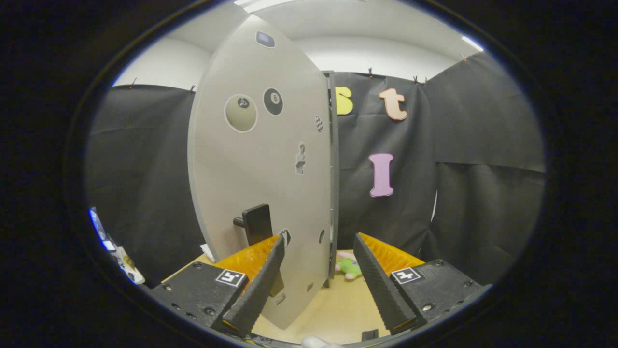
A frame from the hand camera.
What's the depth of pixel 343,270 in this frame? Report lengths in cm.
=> ~62.8 cm.
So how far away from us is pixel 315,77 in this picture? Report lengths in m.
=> ~0.317 m.
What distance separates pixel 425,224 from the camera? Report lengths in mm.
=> ~912 mm.
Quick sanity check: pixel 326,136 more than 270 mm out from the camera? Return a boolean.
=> True
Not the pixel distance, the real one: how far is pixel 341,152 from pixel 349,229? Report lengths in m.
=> ~0.573 m.
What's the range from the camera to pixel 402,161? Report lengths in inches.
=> ~35.1 in.
